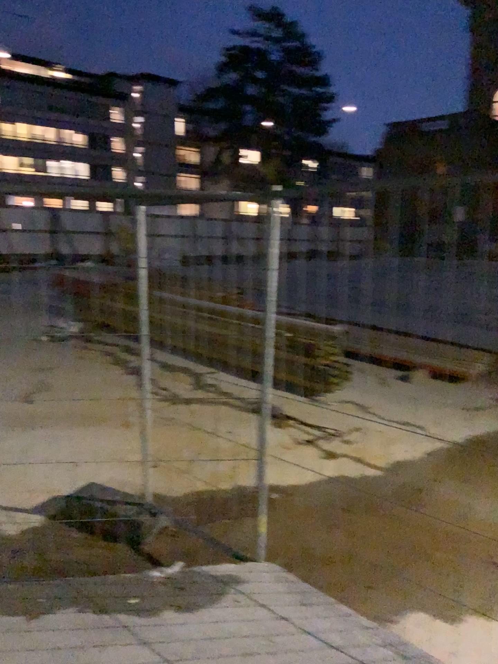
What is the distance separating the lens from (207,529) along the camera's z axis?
3340 millimetres

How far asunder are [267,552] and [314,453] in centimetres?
136

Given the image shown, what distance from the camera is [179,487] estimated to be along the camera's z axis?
384 centimetres

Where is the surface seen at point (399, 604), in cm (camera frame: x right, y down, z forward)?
(73, 136, 267)

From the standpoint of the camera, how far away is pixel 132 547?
10.0 ft

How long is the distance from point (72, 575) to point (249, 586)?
85 cm

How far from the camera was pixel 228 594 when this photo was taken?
2.36 metres

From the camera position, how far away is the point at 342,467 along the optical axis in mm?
4227

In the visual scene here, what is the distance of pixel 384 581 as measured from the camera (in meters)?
2.85

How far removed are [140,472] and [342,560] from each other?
5.28ft

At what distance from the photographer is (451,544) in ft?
10.6

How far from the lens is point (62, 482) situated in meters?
3.84

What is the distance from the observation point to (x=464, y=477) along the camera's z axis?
4129mm

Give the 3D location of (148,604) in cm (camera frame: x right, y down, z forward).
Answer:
(-42, 117, 231)

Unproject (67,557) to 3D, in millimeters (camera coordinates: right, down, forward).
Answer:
(-917, 1184, 2801)
